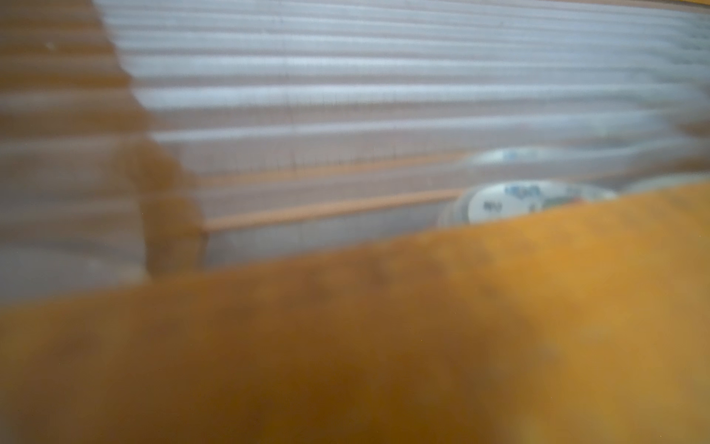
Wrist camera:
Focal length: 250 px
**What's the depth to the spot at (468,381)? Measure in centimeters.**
7.8 centimeters

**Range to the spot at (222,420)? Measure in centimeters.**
7.0 centimeters

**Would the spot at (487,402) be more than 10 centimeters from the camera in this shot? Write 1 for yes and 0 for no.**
0

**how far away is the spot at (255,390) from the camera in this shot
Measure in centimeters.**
8.5 centimeters

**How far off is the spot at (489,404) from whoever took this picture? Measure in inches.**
2.6 inches

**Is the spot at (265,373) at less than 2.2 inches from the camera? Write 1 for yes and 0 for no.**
0

